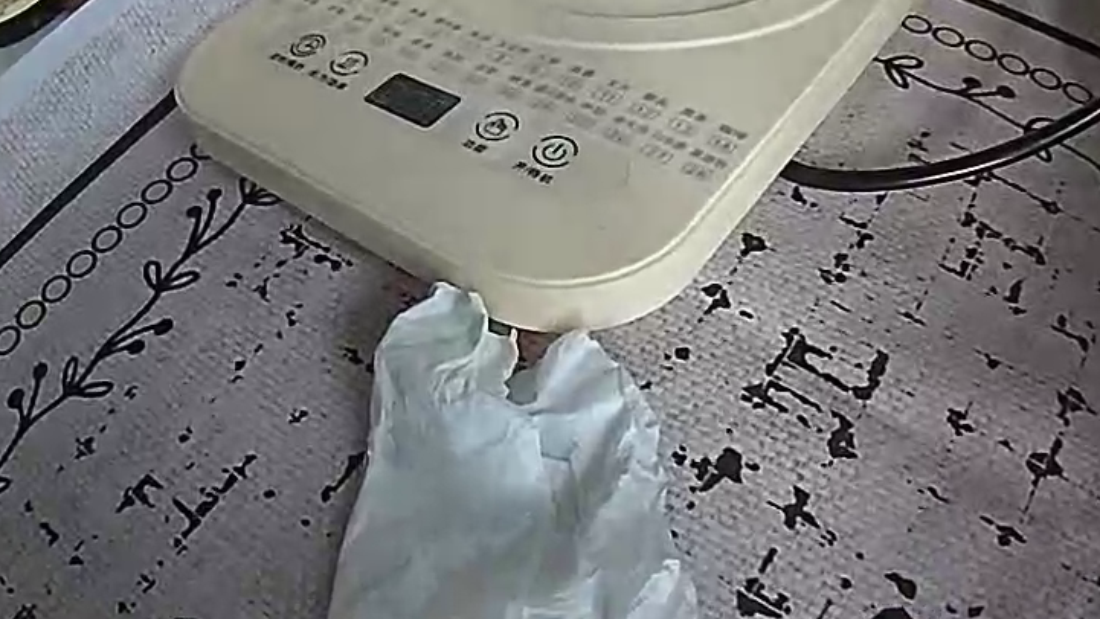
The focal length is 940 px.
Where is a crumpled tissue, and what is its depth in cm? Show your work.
Position in the image: (514, 560)
Endpoints: (342, 537), (669, 518)
Size in pixels = √((669 − 342)² + (537 − 518)²) = 328 px
Actual size ≈ 6.7 cm
Depth = focal length × actual size / size in pixels = 940 × 6.7 / 328 = 19.2 cm
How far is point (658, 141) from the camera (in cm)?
21.4
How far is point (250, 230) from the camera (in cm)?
25.3
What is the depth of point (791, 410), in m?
0.203
